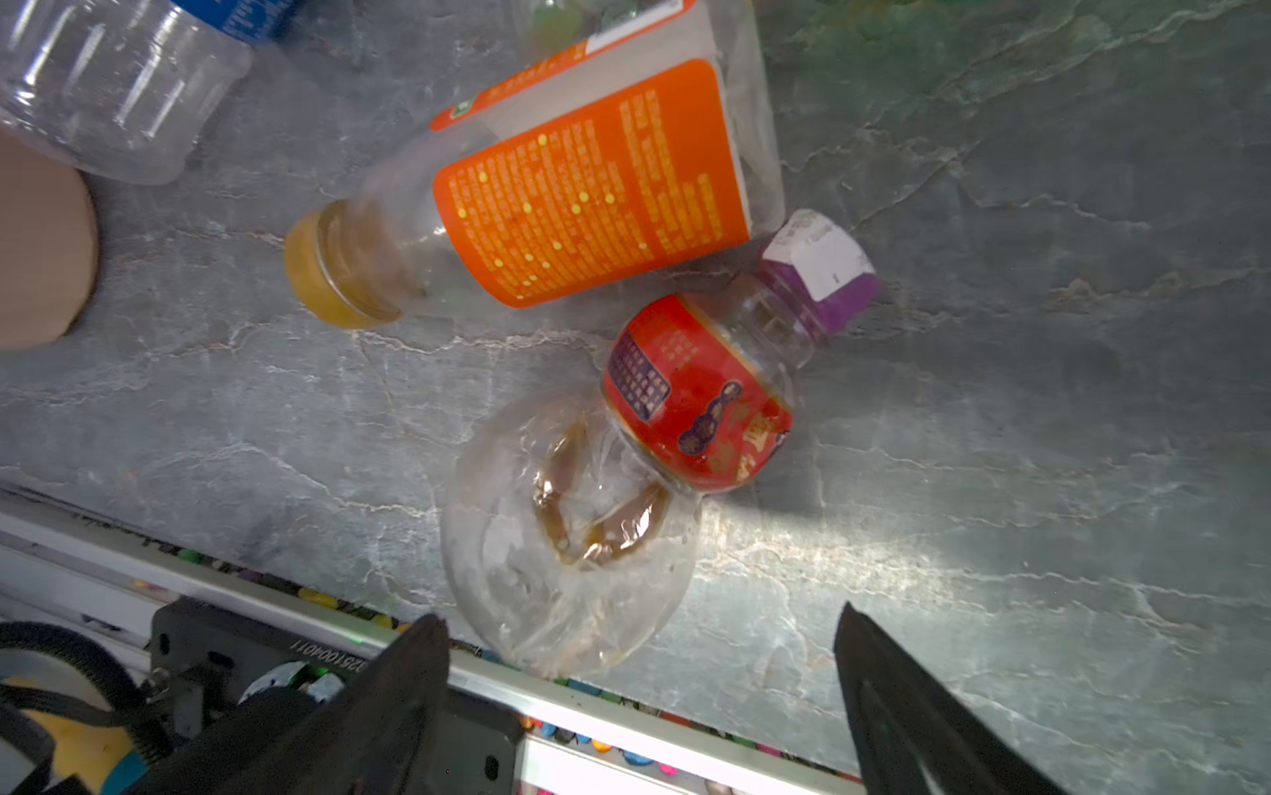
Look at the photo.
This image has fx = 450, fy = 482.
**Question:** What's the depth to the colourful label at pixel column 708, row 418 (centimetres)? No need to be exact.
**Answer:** Maybe 11 cm.

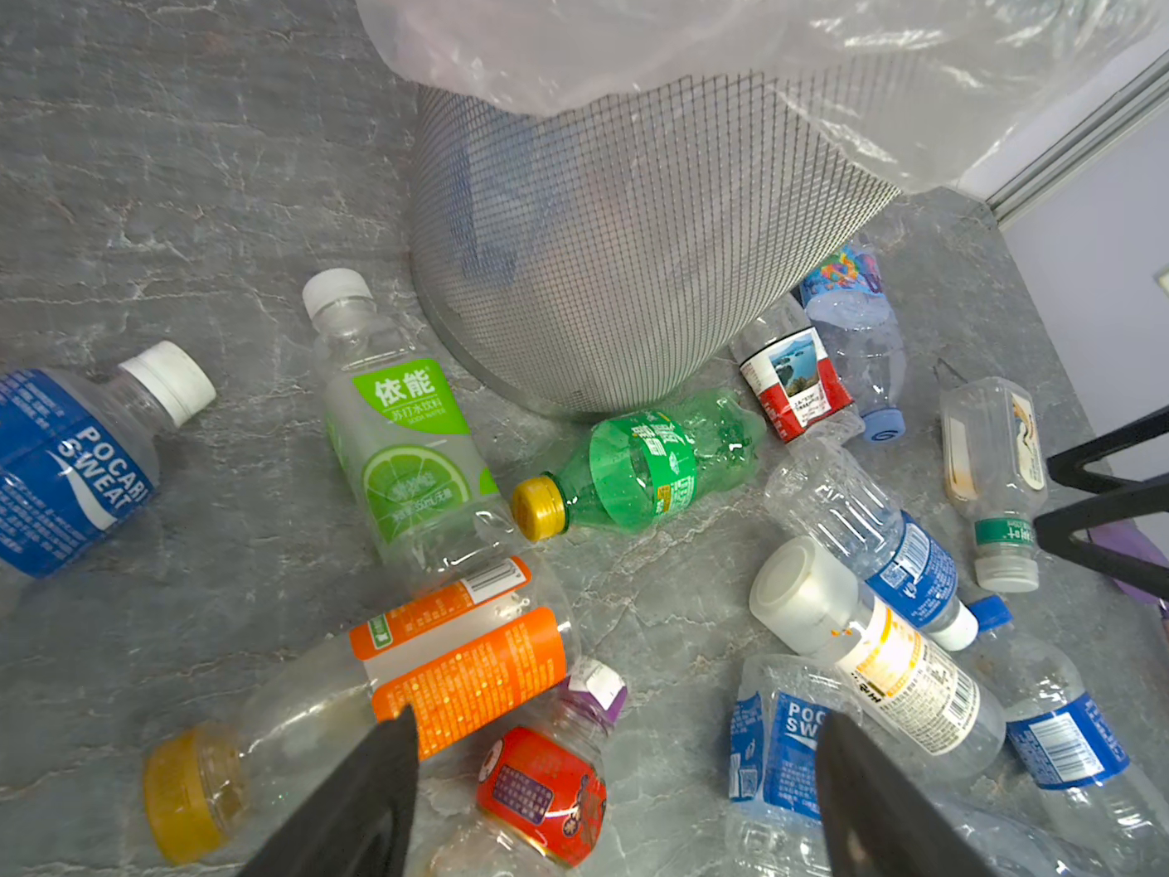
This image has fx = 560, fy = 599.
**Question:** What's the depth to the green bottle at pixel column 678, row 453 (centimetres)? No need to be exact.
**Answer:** Maybe 31 cm.

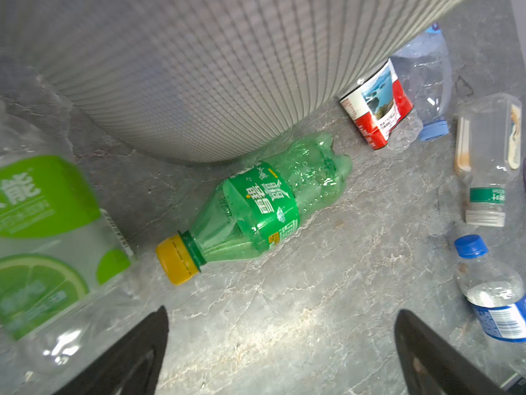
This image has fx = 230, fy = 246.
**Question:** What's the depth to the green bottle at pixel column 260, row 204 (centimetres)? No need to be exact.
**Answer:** Maybe 16 cm.

